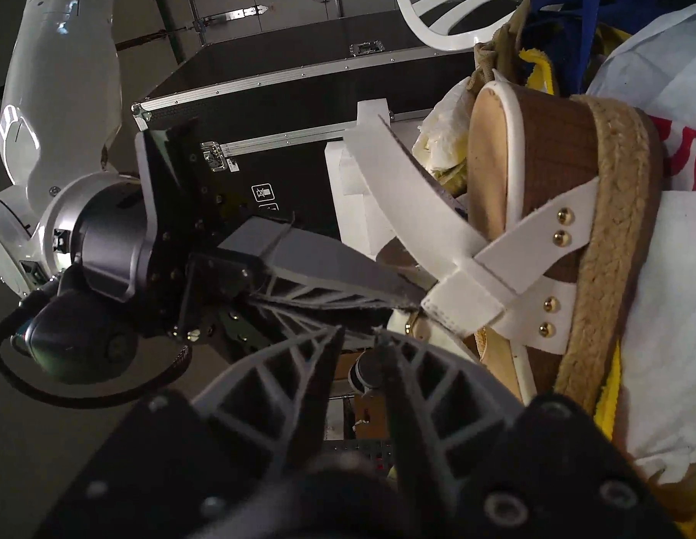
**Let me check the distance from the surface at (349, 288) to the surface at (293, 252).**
3.0 centimetres

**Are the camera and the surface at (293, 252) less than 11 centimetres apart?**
no

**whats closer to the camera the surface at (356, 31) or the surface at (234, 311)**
the surface at (234, 311)

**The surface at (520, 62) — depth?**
24.3 centimetres

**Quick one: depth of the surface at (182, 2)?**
243.6 centimetres

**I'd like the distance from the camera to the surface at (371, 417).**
232.3 centimetres

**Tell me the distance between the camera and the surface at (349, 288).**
15.1 centimetres

